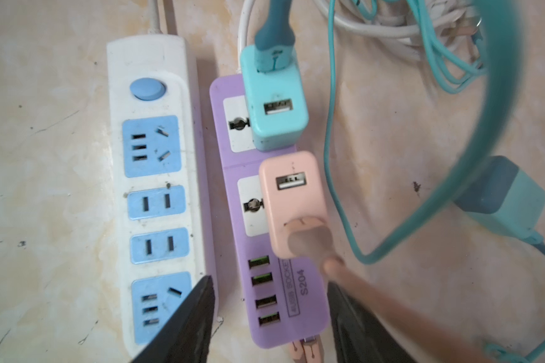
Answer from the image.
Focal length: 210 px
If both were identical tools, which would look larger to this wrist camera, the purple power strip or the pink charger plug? the pink charger plug
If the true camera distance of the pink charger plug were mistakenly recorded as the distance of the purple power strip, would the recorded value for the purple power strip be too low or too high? too low
